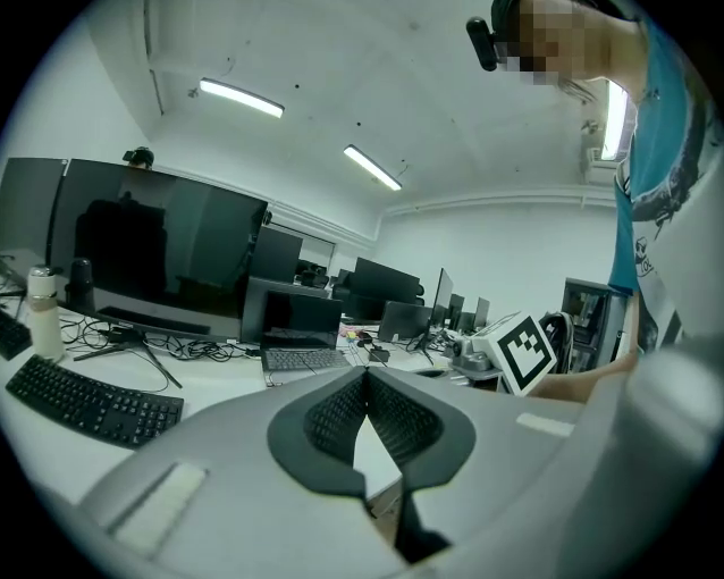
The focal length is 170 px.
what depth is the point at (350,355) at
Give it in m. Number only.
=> 0.701
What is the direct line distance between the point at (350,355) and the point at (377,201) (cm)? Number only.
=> 390.6
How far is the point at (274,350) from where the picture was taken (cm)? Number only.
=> 55.9
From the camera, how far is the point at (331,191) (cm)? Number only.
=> 309.8
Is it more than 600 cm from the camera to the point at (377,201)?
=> No
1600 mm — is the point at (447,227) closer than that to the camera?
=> No
